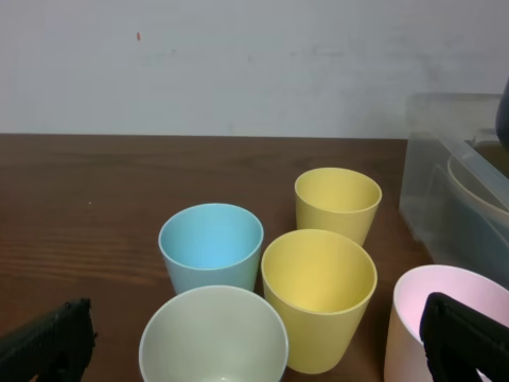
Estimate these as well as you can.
the pink cup left-right offset from the fingertips (cm; count left as positive)	-14.2
the container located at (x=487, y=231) lateral offset from the fingertips (cm; count left as positive)	-17.1
fingers to the pink cup forward along the tool axis (cm)	10.2
